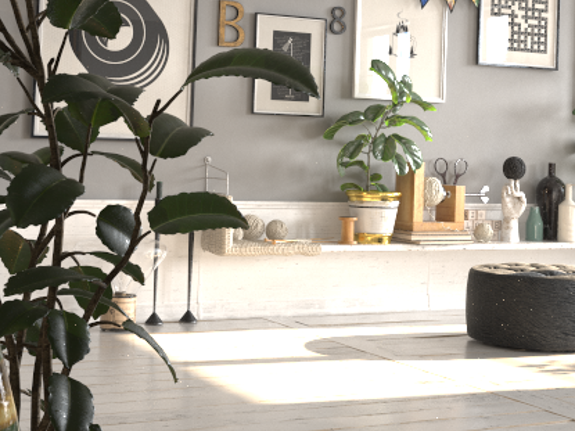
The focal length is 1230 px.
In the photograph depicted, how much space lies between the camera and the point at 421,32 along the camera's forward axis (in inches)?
267

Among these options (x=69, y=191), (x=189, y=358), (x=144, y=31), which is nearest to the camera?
(x=69, y=191)

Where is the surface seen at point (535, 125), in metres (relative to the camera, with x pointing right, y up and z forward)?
(1.47, 0.53, 7.17)

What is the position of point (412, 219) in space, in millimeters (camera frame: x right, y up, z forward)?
(667, -21, 6548)

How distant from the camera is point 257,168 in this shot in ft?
21.0

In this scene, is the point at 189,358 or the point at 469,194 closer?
the point at 189,358

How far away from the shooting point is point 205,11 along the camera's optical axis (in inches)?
246

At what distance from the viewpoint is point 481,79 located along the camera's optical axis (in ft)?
22.9

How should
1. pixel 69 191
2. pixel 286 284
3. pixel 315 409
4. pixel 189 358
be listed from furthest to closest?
1. pixel 286 284
2. pixel 189 358
3. pixel 315 409
4. pixel 69 191

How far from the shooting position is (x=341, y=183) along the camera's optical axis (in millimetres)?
6632

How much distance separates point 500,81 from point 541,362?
7.53 feet

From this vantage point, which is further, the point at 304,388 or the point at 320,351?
the point at 320,351

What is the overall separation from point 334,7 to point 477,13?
36.5 inches

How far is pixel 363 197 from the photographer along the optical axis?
6378 mm

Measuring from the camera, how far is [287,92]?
6436 mm

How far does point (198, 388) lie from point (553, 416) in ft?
4.15

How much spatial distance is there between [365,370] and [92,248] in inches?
58.1

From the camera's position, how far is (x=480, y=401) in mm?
4395

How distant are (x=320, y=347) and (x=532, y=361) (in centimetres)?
93

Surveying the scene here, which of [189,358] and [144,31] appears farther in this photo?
[144,31]

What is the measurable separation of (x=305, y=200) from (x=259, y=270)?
447 millimetres

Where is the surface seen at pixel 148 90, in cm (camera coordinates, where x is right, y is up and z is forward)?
(-69, 62, 611)

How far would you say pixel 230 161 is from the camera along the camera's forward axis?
250 inches
